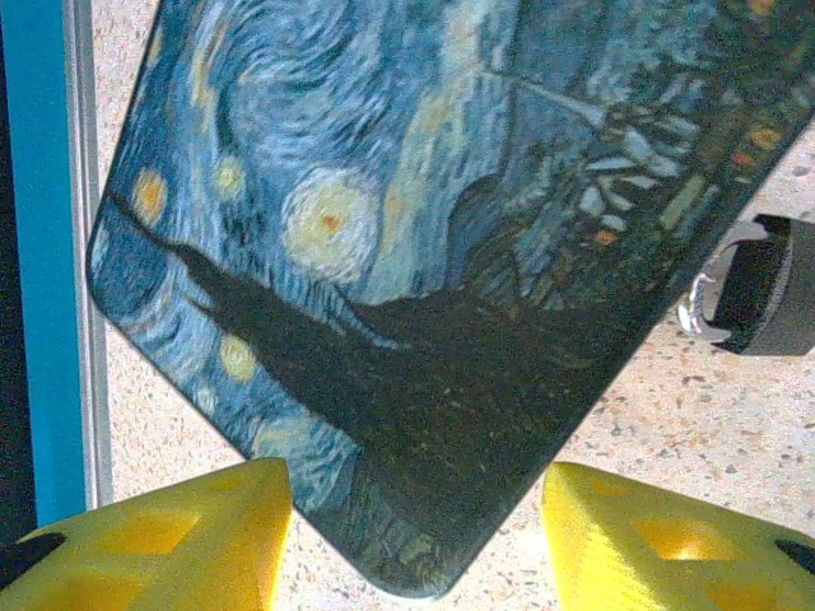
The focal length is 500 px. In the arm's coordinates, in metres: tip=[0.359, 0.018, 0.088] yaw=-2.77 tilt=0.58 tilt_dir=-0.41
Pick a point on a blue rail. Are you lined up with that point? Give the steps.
Blue rail: pixel (32, 255)
Going straight down, the gripper lands at: (517, 392)
Error right in the image ≈ -0.314 m
Error up in the image ≈ 0.050 m
Image right, in the arm's axes = (cos(yaw), sin(yaw)) = (cos(-2.77), sin(-2.77)) = (-0.932, -0.363)
Image up, in the arm's axes = (-sin(yaw), cos(yaw)) = (0.363, -0.932)
Move = error right * image right + error up * image up = -0.314 * (-0.932, -0.363) + 0.050 * (0.363, -0.932) = (0.311, 0.067) m
Goal = tip + move = (0.359, 0.018) + (0.311, 0.067) = (0.670, 0.085) m
Length of the move = sqrt(0.311^2 + 0.067^2) = 0.318 m
Lined up (within 0.02 m)? 0.318 >= 0.02, so no
